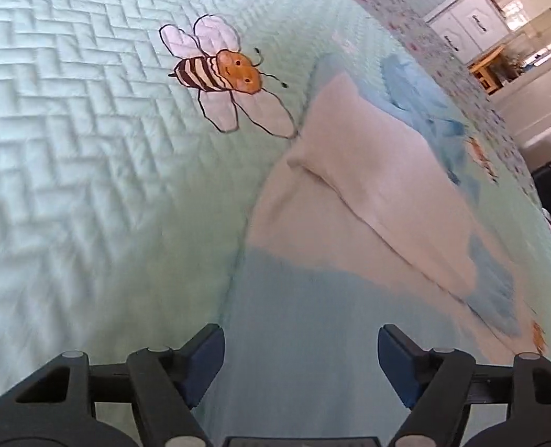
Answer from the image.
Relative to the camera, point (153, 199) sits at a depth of 8in.
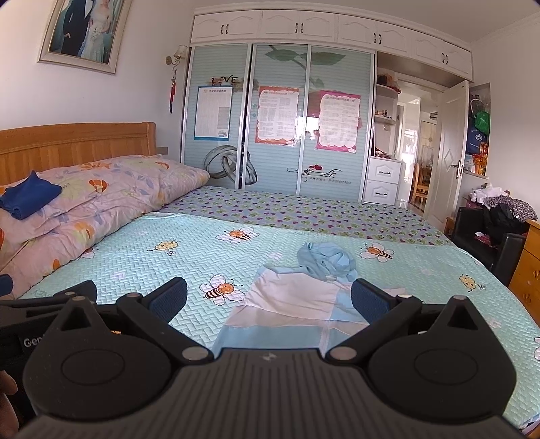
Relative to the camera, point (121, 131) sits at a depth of 61in.
